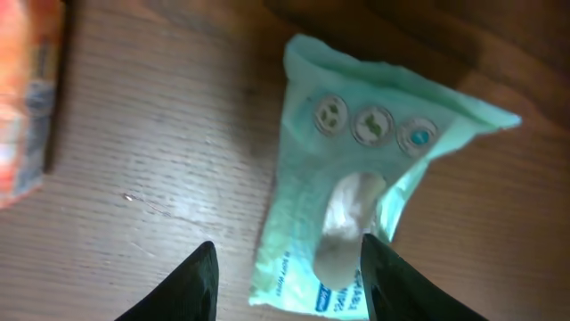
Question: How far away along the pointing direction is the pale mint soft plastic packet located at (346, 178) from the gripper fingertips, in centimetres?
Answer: 2.7

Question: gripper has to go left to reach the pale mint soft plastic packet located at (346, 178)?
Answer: no

